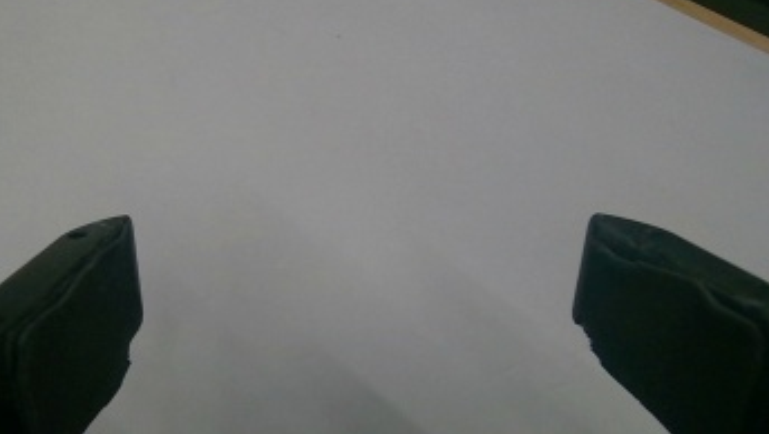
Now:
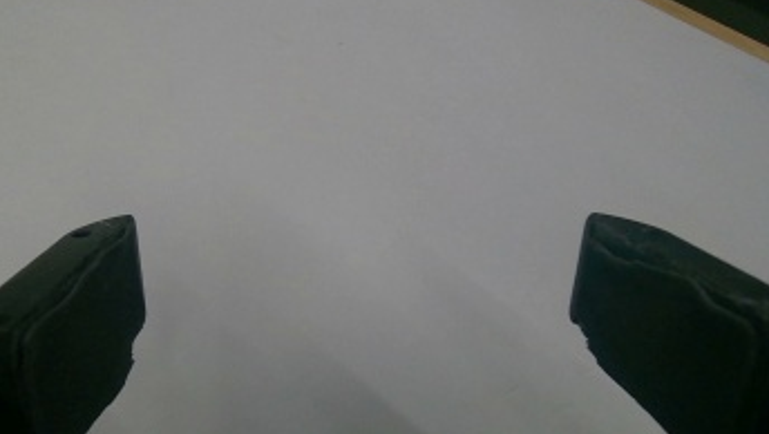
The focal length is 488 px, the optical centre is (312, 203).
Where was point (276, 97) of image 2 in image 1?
[282, 92]
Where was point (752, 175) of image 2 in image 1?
[754, 166]
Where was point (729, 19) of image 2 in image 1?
[732, 11]
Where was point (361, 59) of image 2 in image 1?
[365, 54]
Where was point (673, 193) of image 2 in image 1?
[676, 184]
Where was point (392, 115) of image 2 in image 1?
[397, 109]
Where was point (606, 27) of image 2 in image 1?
[609, 21]
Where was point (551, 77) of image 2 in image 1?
[553, 70]
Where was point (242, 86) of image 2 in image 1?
[249, 82]
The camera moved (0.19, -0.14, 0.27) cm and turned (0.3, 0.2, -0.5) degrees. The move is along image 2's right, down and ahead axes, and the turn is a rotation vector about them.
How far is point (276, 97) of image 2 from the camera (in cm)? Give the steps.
Same point in image 1: (282, 92)
Lens distortion: small
With the camera's turn undone = (282, 92) rotated by (-0.3, -0.2, 0.5) degrees = (281, 94)
Parallax in x = 281 - 276 = 5 px, too small to triangulate
Depth by eye: about 19.0 cm
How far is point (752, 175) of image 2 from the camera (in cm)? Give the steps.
Same point in image 1: (754, 166)
Lens distortion: small
With the camera's turn undone = (754, 166) rotated by (-0.3, -0.2, 0.5) degrees = (751, 173)
Parallax in y = 173 - 175 = -2 px, too small to triangulate
Depth by eye: about 22.1 cm
